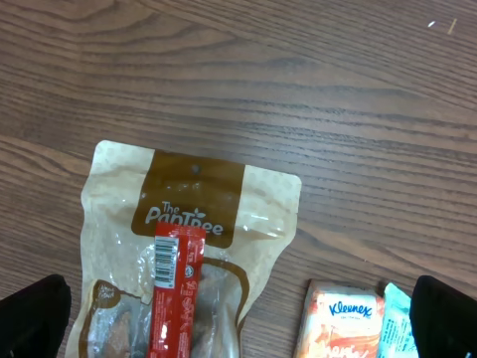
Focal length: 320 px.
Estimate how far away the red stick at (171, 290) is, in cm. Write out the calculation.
Real size ≈ 2.7 cm
Endpoints: (154, 290), (195, 292)
Size in the image = √((195 - 154)² + (292 - 290)²) = 41 px
Distance = focal length · real size / size in the image = 320 · 2.7 / 41 = 21.1 cm
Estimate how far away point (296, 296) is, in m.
0.25
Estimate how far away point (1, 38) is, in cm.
24.1
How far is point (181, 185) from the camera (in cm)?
23.1
